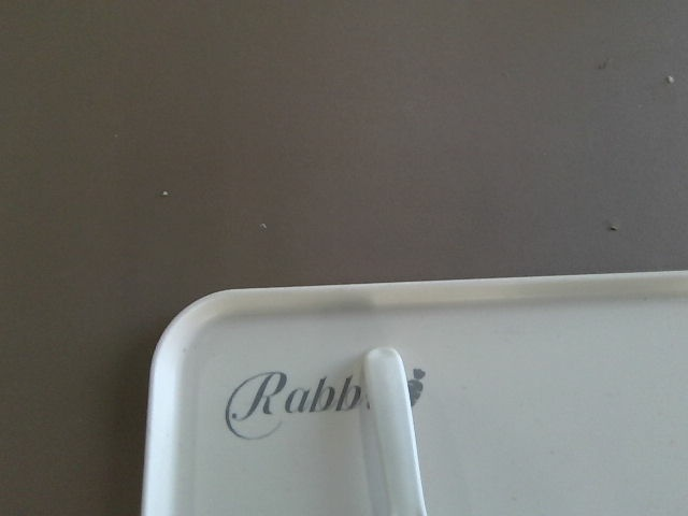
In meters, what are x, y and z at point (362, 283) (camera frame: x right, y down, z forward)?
(0.008, 0.013, 0.235)

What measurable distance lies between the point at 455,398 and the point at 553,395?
4.3 centimetres

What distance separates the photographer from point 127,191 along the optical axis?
0.247 metres

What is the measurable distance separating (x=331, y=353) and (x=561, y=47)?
20.8 cm

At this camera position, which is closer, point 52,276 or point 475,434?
point 475,434

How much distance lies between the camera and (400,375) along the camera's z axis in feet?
0.718

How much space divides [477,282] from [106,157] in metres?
0.193

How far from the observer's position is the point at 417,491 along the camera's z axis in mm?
204

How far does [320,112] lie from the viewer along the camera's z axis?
260 millimetres

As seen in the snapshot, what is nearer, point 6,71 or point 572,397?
point 572,397

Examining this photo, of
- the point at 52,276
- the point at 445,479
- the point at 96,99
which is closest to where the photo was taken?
the point at 445,479

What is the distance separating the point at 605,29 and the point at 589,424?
0.213m

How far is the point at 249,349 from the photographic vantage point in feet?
0.729

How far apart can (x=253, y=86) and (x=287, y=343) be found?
13.8 cm

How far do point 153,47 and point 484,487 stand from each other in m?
0.274

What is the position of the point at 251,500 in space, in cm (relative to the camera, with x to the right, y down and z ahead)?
(-3.9, 10.1, 20.5)

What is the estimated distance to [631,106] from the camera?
264 mm

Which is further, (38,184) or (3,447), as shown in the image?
(38,184)

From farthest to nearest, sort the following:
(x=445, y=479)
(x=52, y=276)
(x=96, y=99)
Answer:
(x=96, y=99) → (x=52, y=276) → (x=445, y=479)

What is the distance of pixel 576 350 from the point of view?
0.735 feet

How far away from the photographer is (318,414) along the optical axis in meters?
0.215

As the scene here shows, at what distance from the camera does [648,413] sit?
8.53 inches

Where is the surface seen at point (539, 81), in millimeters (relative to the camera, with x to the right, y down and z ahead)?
(104, -94, 267)
